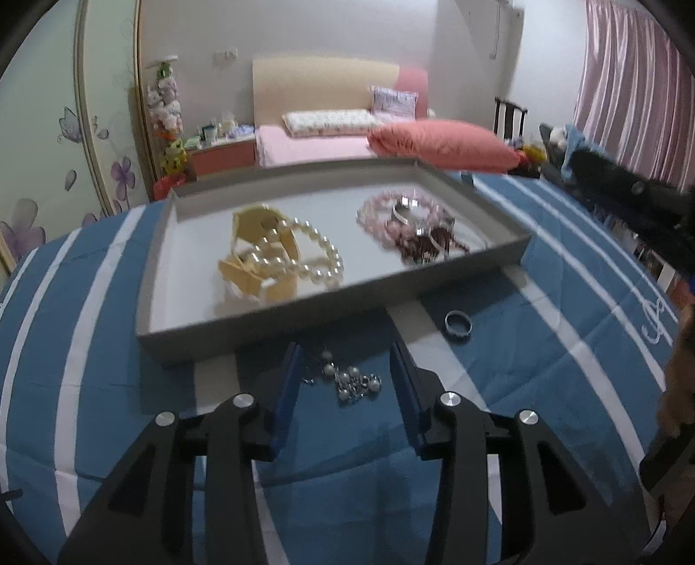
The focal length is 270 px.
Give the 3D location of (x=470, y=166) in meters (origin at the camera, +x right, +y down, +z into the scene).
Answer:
(0.591, -0.557, 1.116)

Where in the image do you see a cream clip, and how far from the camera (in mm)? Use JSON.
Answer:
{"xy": [247, 277], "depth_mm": 163}

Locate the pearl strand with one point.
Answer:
(304,256)

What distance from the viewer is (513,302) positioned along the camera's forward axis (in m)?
0.194

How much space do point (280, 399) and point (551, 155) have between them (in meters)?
2.260

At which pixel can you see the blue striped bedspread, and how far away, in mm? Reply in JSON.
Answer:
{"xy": [538, 363], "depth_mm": 151}

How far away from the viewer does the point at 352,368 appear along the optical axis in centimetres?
14.4

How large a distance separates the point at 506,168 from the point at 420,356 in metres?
1.444

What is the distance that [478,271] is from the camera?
8.07 inches

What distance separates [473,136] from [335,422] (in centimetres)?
139.5

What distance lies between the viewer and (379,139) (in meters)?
1.299

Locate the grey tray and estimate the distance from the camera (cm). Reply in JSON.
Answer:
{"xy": [304, 313], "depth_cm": 14.9}

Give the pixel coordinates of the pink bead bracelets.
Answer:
(404, 217)

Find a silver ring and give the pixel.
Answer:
(458,323)

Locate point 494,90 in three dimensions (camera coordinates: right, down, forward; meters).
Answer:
(1.593, -2.083, 2.037)

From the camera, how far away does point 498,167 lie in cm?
114.6

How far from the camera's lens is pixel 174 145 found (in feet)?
4.607

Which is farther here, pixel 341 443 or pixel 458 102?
pixel 458 102

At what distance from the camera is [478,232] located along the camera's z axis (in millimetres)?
267

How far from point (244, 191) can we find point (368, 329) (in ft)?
0.695

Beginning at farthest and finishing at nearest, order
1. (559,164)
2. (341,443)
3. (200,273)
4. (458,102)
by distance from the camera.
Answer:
(458,102)
(559,164)
(200,273)
(341,443)

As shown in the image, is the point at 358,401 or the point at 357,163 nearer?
the point at 358,401

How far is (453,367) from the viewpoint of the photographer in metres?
0.151
